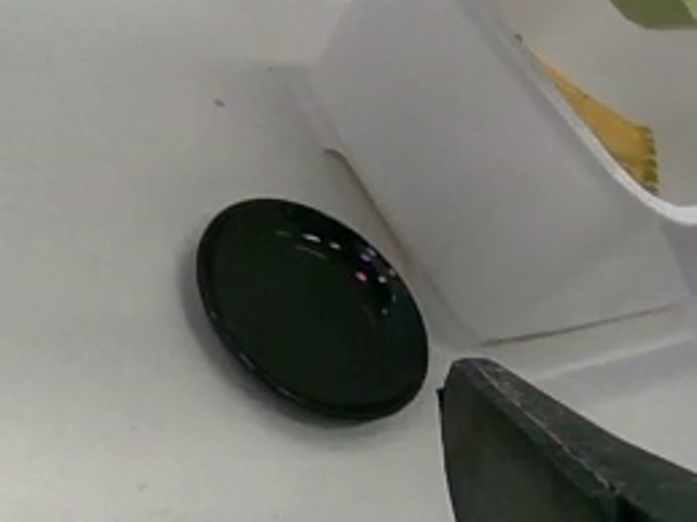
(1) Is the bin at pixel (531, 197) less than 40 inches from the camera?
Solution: yep
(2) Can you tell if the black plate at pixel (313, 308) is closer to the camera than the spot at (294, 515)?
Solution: nope
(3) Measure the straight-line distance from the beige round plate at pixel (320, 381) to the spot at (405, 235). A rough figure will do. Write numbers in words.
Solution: can't see any beige round plate
